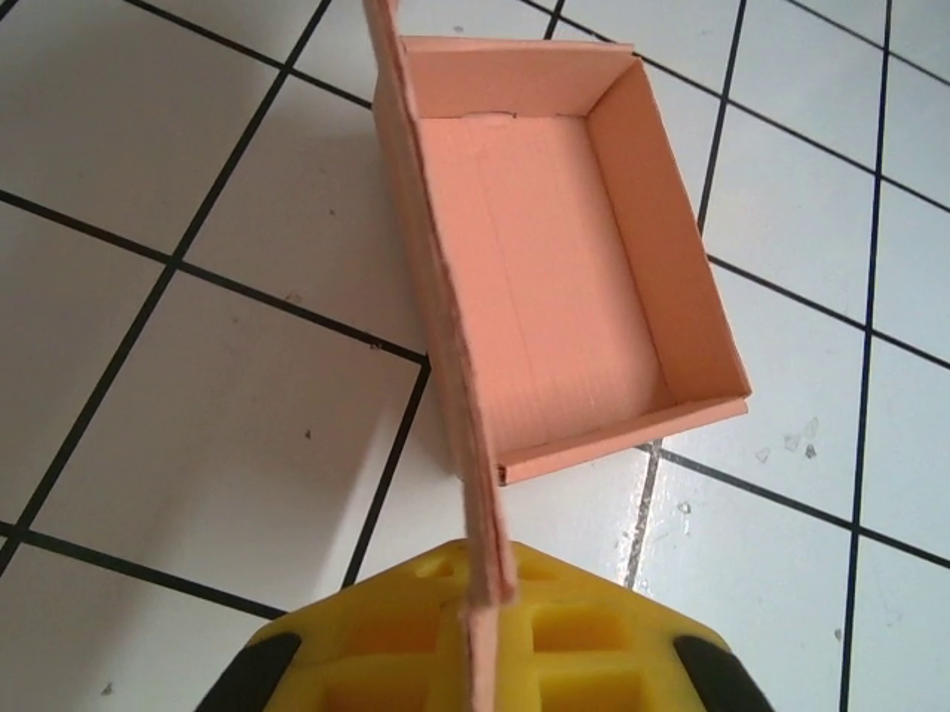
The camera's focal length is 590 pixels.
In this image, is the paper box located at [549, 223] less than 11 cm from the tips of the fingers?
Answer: no
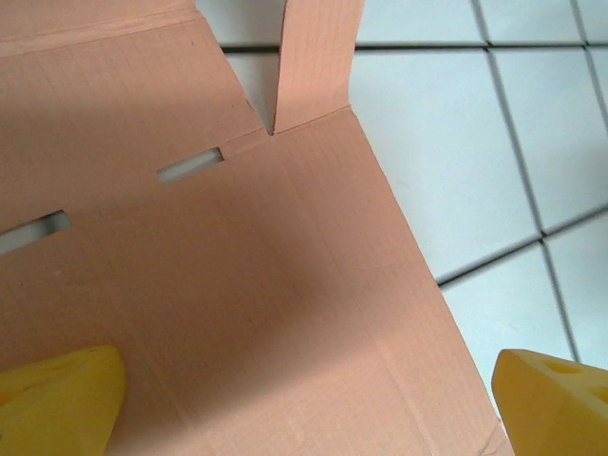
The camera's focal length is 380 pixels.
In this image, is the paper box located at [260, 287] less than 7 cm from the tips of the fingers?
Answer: yes
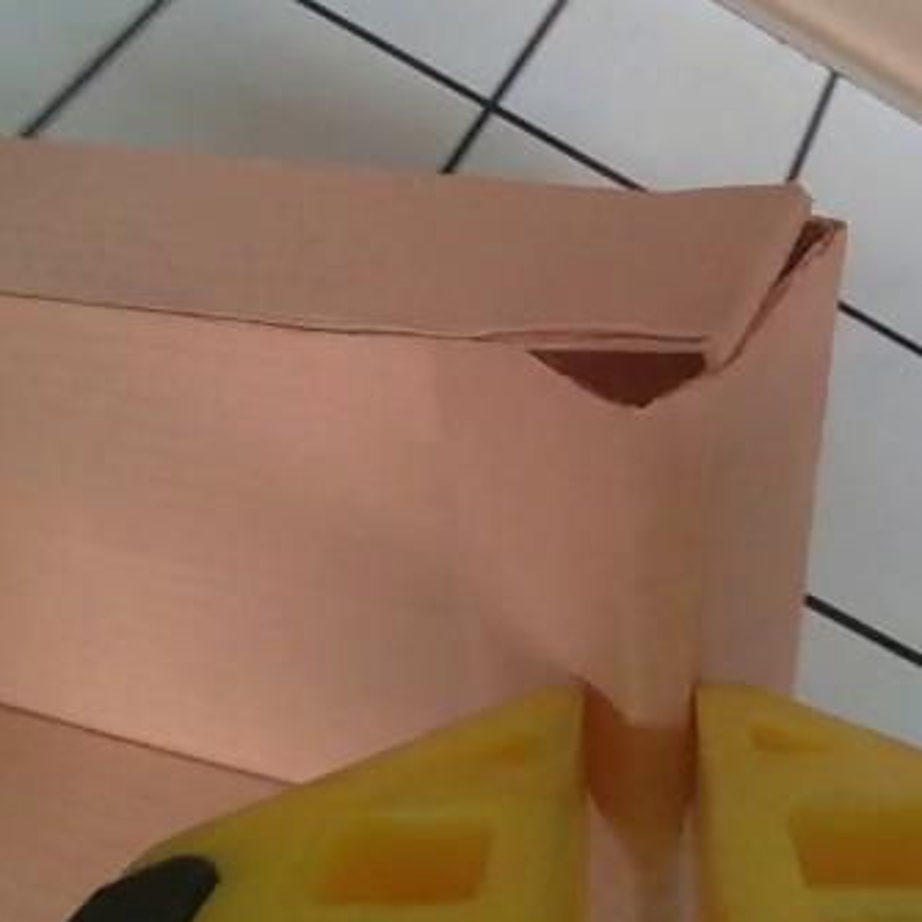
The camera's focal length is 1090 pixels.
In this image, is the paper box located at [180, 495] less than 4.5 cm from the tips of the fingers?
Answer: no
